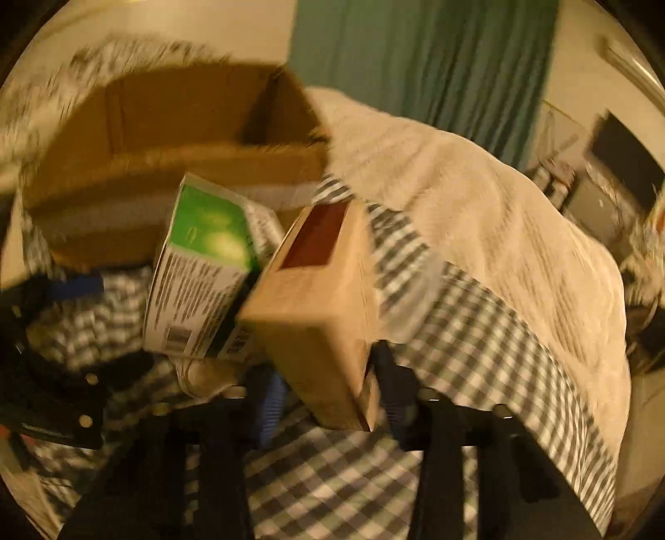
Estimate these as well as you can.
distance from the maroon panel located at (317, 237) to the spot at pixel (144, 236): 6 in
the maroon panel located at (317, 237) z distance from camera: 4 in
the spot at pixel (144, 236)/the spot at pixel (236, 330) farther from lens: the spot at pixel (144, 236)
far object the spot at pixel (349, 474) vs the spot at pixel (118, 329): the spot at pixel (118, 329)
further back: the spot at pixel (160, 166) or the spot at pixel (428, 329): the spot at pixel (428, 329)
